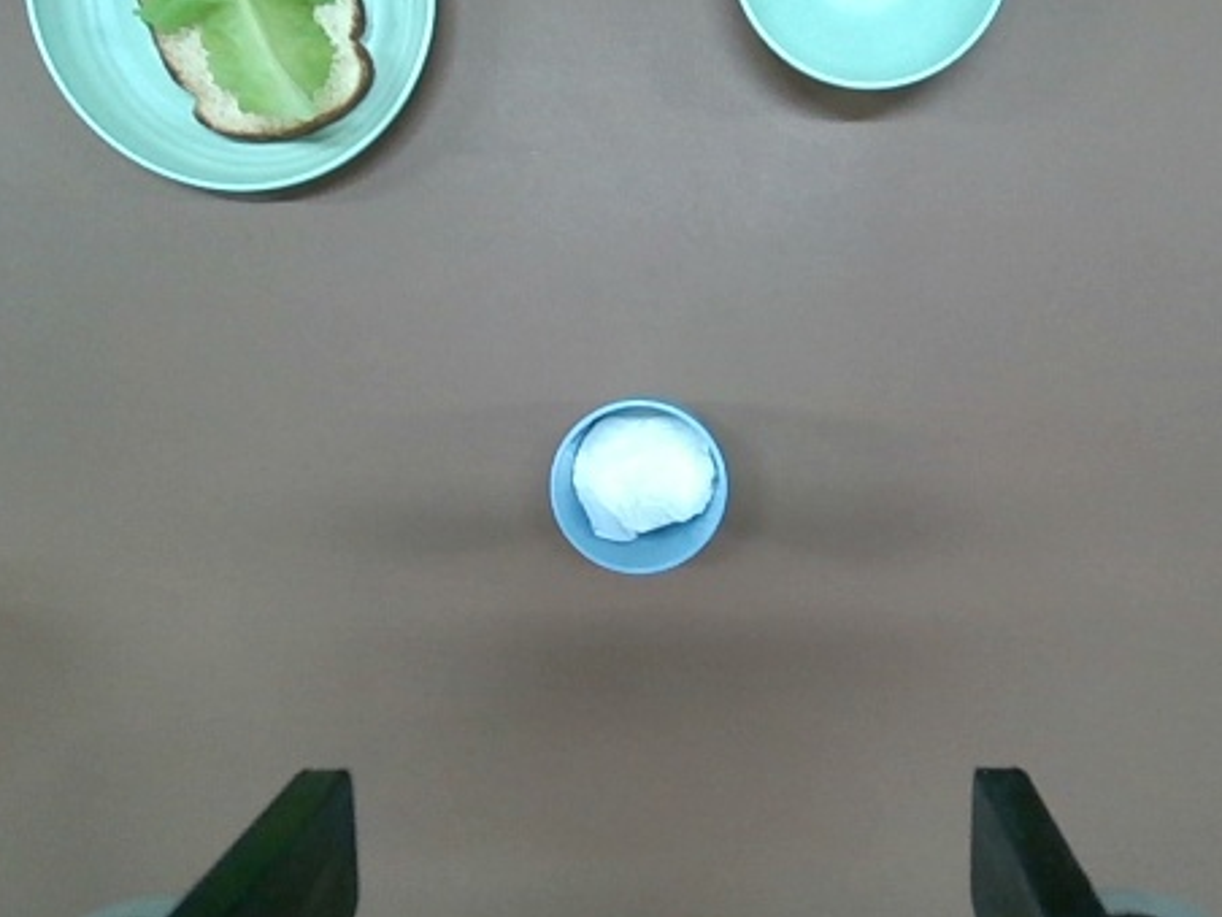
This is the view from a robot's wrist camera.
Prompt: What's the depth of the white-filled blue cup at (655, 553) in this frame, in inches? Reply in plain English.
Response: The white-filled blue cup at (655, 553) is at a depth of 20.4 inches.

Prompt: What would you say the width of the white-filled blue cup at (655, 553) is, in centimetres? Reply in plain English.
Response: In reality, the white-filled blue cup at (655, 553) is 8.8 centimetres wide.

